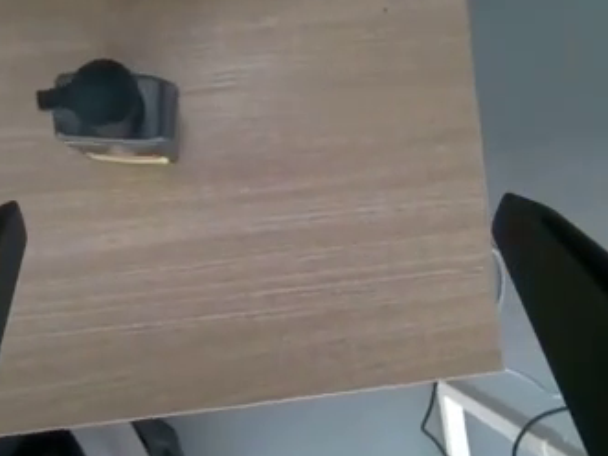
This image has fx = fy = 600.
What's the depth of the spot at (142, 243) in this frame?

about 39.1 centimeters

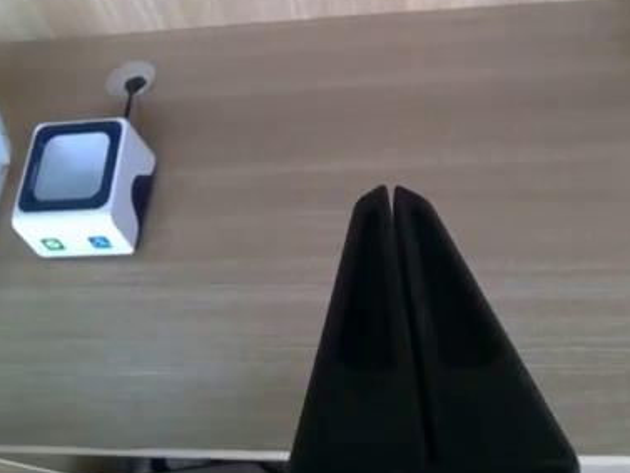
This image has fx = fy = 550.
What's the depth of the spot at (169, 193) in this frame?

about 52.3 centimeters

